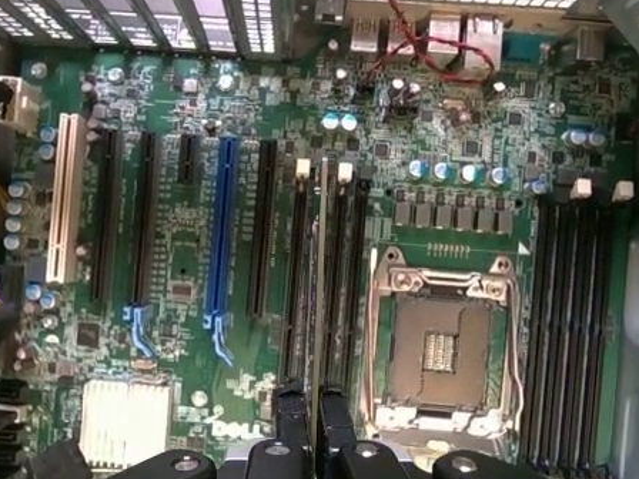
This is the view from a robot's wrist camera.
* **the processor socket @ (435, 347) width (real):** 7.8 cm
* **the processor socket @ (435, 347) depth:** 28.6 cm
